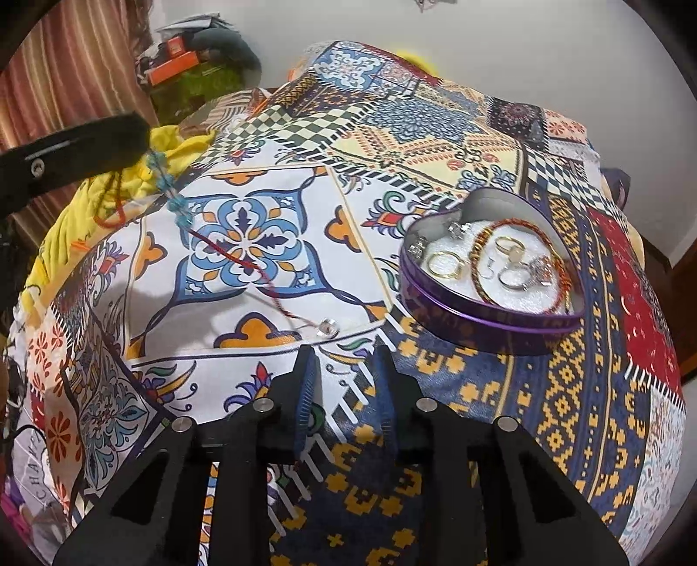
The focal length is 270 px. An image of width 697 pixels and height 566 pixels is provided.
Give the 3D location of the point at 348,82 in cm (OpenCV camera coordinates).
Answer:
(1.8, -41.5, 42.5)

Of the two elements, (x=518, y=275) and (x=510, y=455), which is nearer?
(x=510, y=455)

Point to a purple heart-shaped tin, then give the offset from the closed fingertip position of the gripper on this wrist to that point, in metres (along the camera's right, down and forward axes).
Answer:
[488, 320], offset (0.062, -0.023, -0.027)

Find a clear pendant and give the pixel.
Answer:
[328, 328]

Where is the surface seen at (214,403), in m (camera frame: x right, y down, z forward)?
(-0.056, 0.052, 0.103)

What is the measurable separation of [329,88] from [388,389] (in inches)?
21.19

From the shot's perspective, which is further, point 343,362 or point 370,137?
point 370,137

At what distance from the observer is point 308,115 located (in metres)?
0.380

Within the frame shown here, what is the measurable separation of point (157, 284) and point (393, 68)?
582mm

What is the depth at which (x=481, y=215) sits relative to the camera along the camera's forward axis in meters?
0.145

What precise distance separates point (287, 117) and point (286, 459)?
474 mm

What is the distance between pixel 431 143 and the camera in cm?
21.4

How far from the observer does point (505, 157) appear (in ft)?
0.661

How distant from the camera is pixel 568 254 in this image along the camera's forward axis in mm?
108

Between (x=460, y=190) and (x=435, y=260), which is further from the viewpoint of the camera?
(x=460, y=190)

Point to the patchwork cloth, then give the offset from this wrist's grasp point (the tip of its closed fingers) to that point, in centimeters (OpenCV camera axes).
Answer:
(290,132), offset (-4.8, -18.4, 9.3)

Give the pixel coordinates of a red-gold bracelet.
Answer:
(481,243)

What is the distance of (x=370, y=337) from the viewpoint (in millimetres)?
134

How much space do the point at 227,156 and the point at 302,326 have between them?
6.61 inches

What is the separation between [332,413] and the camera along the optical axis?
11.2 centimetres

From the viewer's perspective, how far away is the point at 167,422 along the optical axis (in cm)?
9.1
